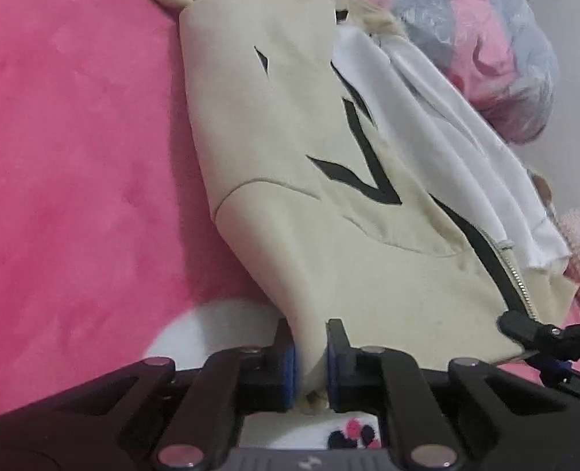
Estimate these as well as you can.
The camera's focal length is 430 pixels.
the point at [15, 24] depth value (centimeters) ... 18.1
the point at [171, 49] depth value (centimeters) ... 26.6
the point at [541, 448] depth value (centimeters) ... 5.5
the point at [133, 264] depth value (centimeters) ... 15.9
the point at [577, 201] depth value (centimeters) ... 144.0
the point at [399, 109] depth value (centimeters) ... 45.1
